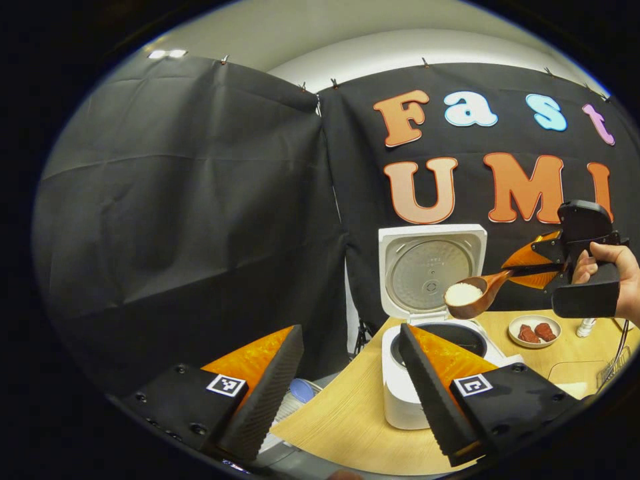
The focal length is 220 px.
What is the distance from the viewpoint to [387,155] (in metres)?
0.896

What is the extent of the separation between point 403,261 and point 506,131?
780 mm

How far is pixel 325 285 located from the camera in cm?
100.3

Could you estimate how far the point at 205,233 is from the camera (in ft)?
1.844

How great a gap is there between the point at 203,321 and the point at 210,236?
0.289 metres

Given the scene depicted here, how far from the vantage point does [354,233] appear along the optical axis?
109.5cm

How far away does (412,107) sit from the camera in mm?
757

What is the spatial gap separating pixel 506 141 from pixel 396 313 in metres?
0.844

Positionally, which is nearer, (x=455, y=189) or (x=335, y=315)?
(x=455, y=189)

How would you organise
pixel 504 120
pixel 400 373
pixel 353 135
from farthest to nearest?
pixel 353 135 > pixel 504 120 > pixel 400 373

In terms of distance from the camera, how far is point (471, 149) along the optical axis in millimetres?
624

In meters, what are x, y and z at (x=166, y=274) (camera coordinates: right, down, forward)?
(-0.419, 0.100, 0.461)

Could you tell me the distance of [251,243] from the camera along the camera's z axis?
69.4 cm

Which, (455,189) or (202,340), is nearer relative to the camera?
(202,340)

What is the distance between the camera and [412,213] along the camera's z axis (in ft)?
2.816

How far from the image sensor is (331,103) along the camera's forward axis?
105.2cm

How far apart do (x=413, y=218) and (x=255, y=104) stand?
0.903 metres

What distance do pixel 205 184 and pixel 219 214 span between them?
115 millimetres

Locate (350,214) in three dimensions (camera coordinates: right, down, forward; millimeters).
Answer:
(155, -151, 1087)

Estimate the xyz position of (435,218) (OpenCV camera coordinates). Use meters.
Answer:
(0.475, -0.105, 0.785)

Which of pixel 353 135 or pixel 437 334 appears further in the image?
pixel 353 135

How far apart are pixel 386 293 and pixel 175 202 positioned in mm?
613

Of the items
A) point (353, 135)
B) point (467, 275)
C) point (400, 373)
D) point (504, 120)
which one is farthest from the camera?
point (353, 135)
